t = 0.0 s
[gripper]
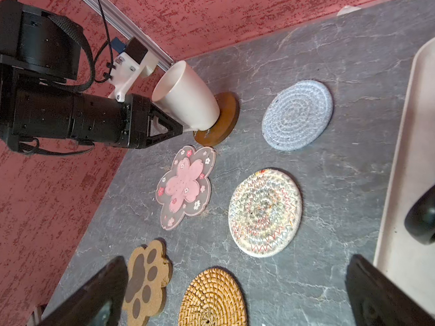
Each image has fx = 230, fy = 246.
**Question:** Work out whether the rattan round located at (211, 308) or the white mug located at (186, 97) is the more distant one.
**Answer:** the white mug

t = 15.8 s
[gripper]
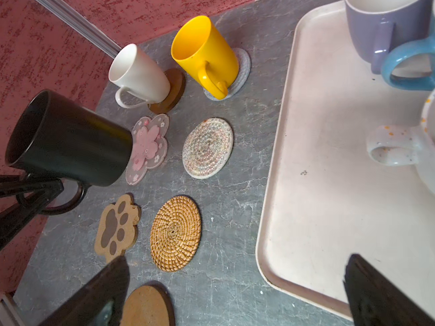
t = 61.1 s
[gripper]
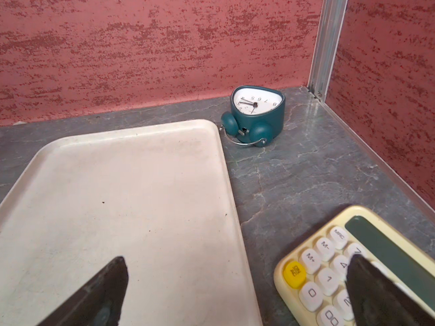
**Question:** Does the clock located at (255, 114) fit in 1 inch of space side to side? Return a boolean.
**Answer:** false

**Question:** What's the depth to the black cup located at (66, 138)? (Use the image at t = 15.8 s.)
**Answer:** 9.1 inches

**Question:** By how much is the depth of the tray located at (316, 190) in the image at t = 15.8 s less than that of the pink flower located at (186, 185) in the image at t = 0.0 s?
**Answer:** 5.4 inches

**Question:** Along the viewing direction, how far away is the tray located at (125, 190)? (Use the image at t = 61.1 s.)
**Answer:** 11.3 inches

